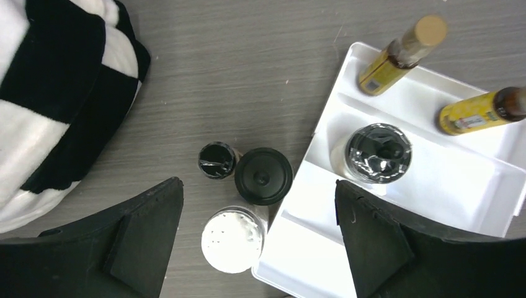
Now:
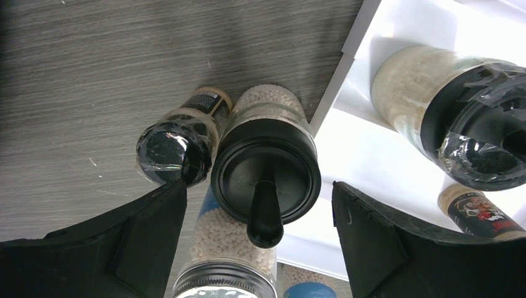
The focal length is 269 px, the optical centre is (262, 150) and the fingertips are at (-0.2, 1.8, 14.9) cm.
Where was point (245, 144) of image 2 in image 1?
[254, 153]
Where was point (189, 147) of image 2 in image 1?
[227, 153]
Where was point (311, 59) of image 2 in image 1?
[294, 140]
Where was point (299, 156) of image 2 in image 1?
[282, 162]
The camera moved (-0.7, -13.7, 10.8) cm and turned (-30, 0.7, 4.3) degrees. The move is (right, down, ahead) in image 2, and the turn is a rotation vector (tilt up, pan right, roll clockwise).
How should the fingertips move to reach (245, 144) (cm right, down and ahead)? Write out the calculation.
Match in image 1: (254, 153)
Lens distortion: small
Without the rotation = (254, 153) rotated by (30, -0.7, -4.3) degrees = (244, 0)
Shift in y = 0 - 144 = -144 px
Pixels from centre = 0 - 150 = -150 px
Depth = (focal length * move down - pixels from centre * move ahead) / shift = (269 * (-13.7) - (-150) * 10.8) / (-144) = (-3685.3 - (-1620)) / (-144) = -2065.3 / (-144) = 14.3 cm
Right of the camera = (x - centre x) * depth / focal length = (245 - 262) * 14.3 / 269 = -0.9 cm
Down from the camera = (y - centre y) * depth / focal length = (144 - 150) * 14.3 / 269 = -0.3 cm
Offset = (right, down, depth) - fingertips = (-0.9, -0.3, 14.3) - (-0.2, 1.8, 14.9) = (-0.7, -2.1, -0.6) cm
Between the fingers? maybe
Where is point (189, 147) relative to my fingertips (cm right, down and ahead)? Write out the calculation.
Match in image 1: (227, 153)
Lens distortion: small
Without the rotation = (227, 153) rotated by (30, -0.7, -4.3) degrees = (213, 2)
Shift in y = 2 - 147 = -145 px
Pixels from centre = 2 - 150 = -148 px
Depth = (focal length * move down - pixels from centre * move ahead) / shift = (269 * (-13.7) - (-148) * 10.8) / (-145) = (-3685.3 - (-1598.4)) / (-145) = -2086.9 / (-145) = 14.4 cm
Right of the camera = (x - centre x) * depth / focal length = (189 - 262) * 14.4 / 269 = -3.9 cm
Down from the camera = (y - centre y) * depth / focal length = (147 - 150) * 14.4 / 269 = -0.2 cm
Offset = (right, down, depth) - fingertips = (-3.9, -0.2, 14.4) - (-0.2, 1.8, 14.9) = (-3.7, -2.0, -0.5) cm
Between the fingers? maybe
